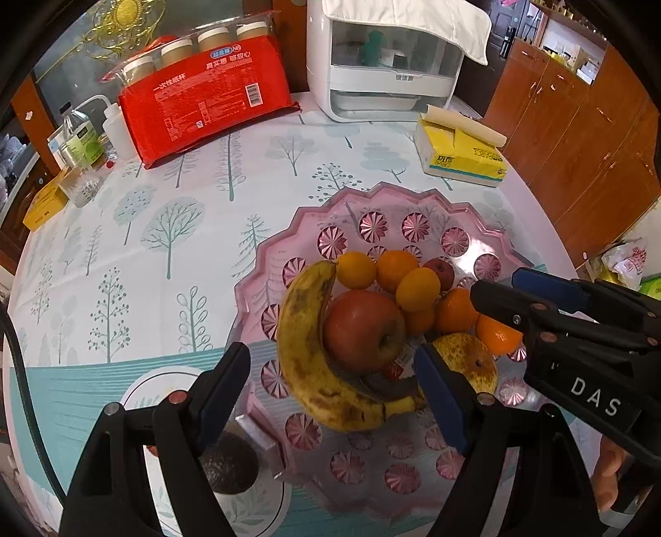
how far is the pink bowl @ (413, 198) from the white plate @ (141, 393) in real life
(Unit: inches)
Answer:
13.3
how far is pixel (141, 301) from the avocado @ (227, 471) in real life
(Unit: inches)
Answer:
8.2
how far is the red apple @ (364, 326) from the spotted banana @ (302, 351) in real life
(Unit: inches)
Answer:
1.8
